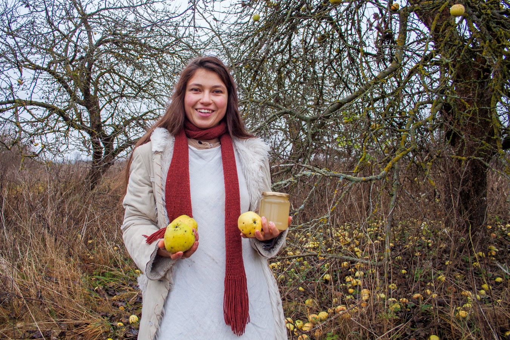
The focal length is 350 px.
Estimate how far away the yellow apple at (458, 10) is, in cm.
248.4
